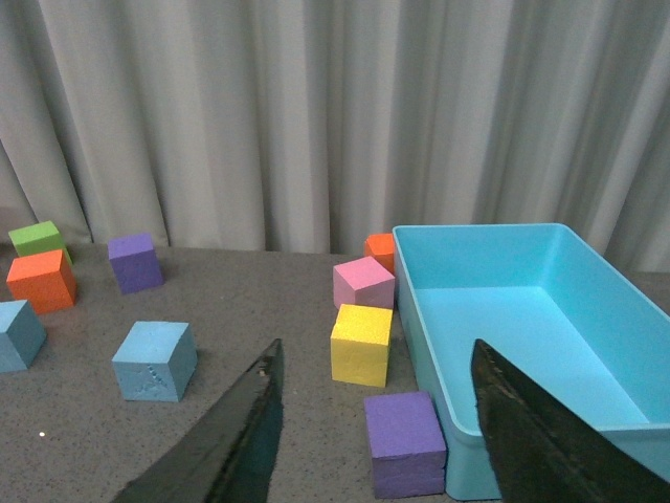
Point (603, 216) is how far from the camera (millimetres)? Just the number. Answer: 632
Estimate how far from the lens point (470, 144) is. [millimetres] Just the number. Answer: 609
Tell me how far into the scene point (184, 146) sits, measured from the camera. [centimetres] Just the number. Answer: 63.4
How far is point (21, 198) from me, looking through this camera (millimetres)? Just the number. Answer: 686
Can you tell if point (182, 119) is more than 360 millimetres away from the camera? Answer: yes
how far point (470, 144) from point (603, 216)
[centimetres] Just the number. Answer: 23.7
